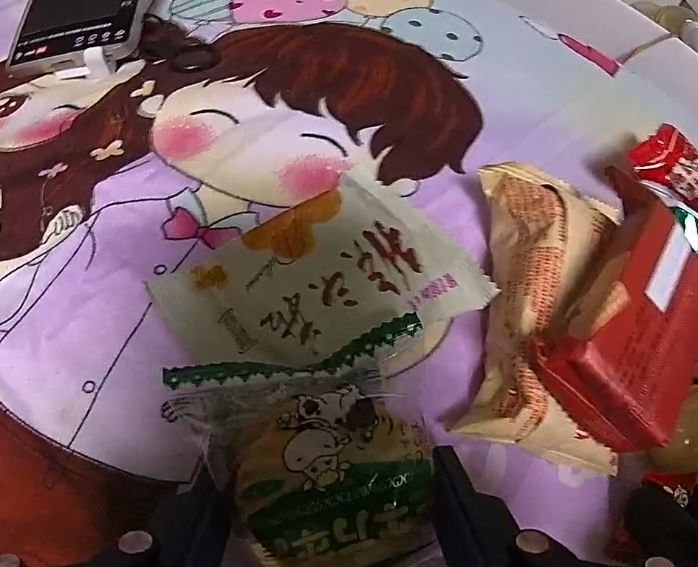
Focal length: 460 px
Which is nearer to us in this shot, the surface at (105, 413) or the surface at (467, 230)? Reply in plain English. In the depth comparison of the surface at (105, 413) and the surface at (467, 230), the closer one is the surface at (105, 413).
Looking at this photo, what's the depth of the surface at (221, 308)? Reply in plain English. The surface at (221, 308) has a depth from the camera of 4.8 inches.
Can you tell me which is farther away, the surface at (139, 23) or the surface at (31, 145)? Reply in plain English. Of the two, the surface at (139, 23) and the surface at (31, 145), the farther is the surface at (139, 23).
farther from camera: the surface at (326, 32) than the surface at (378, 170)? yes
